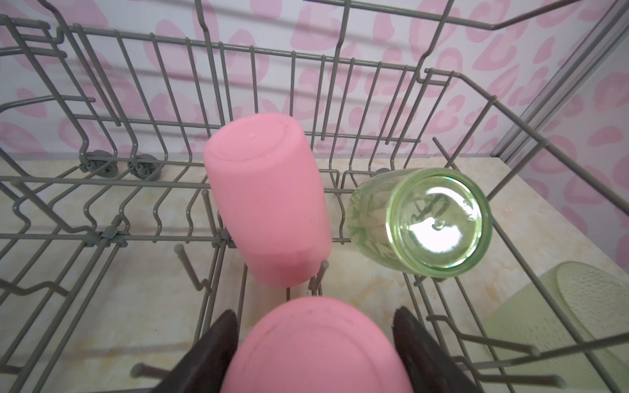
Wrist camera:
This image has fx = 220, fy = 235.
If the items were numbered upward starting from the bottom of the picture, which of the green cup near column 439, row 218 or the pink cup near column 316, row 350 gets the larger number?
The green cup.
To move the green cup near column 439, row 218 toward the frame edge it is already nearest, should the wrist yaw left or right?
Left.
Would choosing the pink cup near column 316, row 350 be an error if the request was for whichever of the pink cup near column 316, row 350 and the green cup near column 439, row 218 is further left in the image?
No.
If the green cup near column 439, row 218 and the pink cup near column 316, row 350 swapped places, would the green cup near column 439, row 218 end up closer to the camera than it is now?
Yes.
